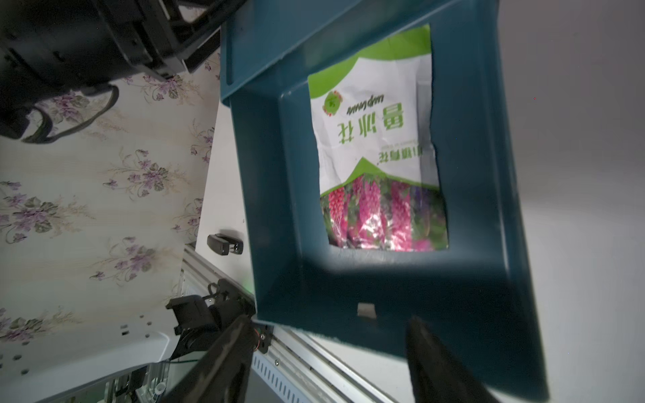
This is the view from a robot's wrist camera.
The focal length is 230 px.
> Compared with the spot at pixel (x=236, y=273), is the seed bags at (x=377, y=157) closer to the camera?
yes
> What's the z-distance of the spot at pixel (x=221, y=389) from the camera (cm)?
6.7 cm
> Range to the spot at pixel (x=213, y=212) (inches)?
23.5 in
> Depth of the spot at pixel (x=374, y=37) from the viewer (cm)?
17.1 cm
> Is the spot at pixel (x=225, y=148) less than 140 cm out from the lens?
yes
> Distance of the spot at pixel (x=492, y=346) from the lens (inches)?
4.9 in
